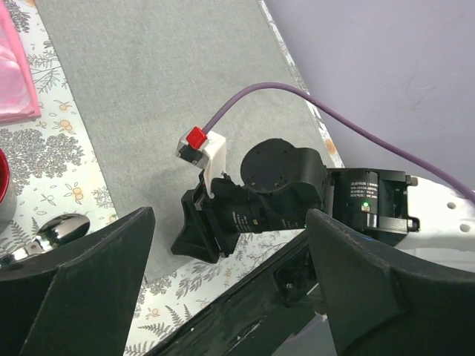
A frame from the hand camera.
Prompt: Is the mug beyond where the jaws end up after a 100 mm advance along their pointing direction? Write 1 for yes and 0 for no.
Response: 0

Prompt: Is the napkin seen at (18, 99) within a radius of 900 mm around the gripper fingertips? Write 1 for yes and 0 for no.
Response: 1

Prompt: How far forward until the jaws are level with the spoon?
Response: Looks like 90 mm.

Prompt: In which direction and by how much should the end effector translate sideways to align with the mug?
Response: For the mug: 212 mm left.

